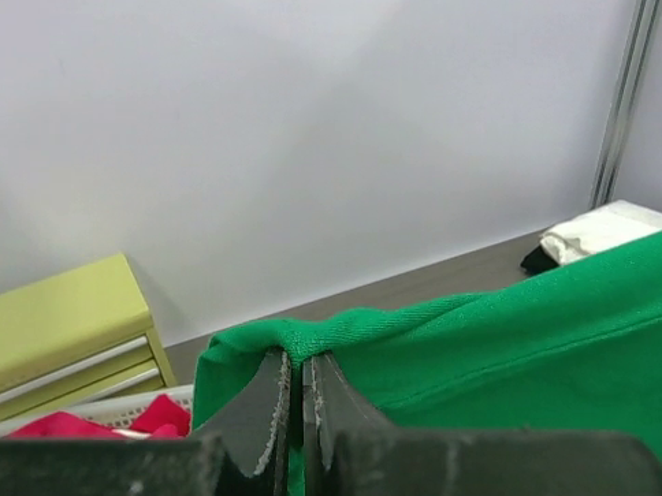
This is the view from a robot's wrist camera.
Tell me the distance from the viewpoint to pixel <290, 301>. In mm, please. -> 989 millimetres, roughly.
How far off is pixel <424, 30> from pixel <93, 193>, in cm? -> Roughly 54.8 centimetres in a straight line.
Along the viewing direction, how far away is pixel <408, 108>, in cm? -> Somewhere near 89.1 centimetres.
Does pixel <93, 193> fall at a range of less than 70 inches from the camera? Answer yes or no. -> yes
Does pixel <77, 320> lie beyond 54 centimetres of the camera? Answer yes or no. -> yes
